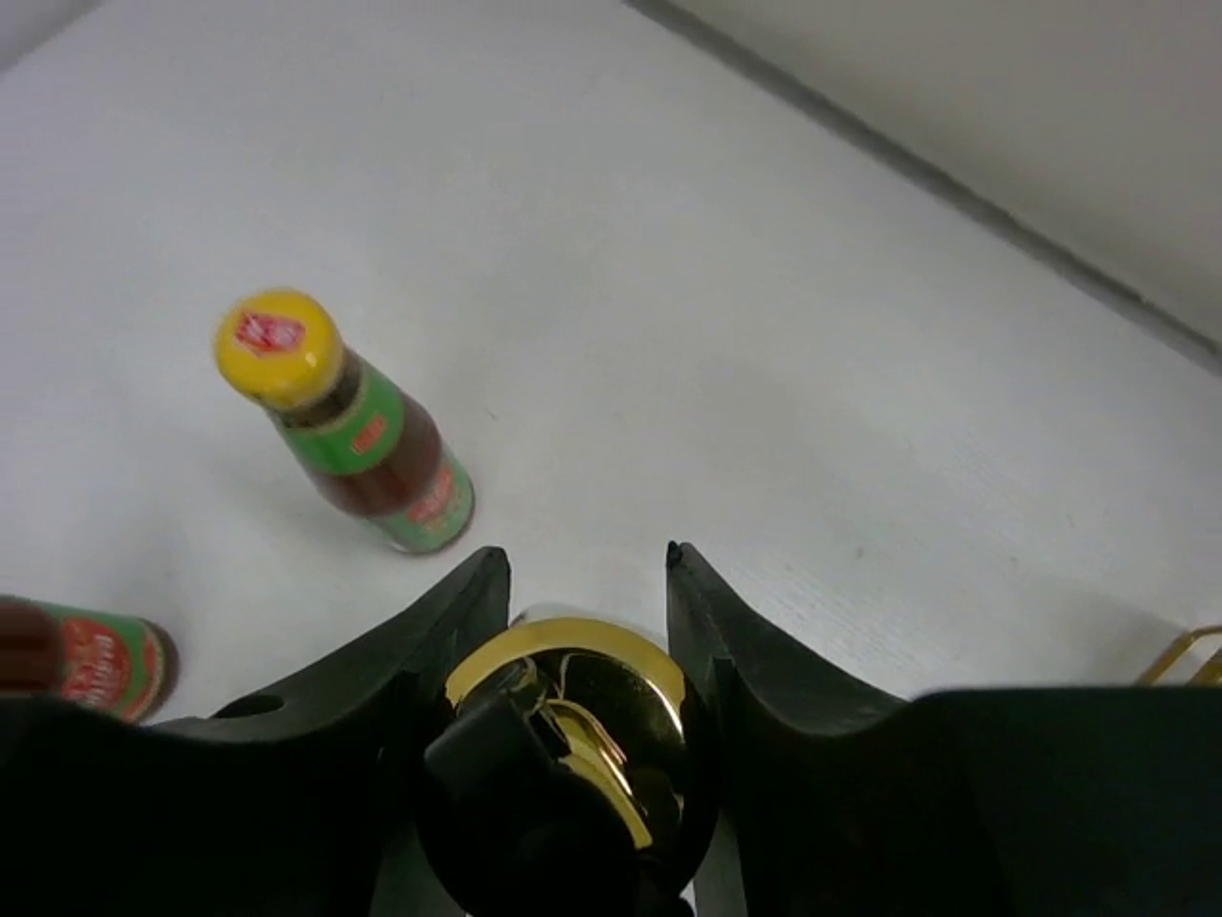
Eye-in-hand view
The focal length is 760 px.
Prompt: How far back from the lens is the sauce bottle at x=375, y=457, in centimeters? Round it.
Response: 26 centimeters

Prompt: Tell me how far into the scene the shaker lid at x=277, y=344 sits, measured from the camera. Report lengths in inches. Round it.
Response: 8 inches

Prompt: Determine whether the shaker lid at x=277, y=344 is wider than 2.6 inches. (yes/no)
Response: no

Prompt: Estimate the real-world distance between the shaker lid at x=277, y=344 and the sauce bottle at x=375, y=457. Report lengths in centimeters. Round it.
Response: 6 centimeters

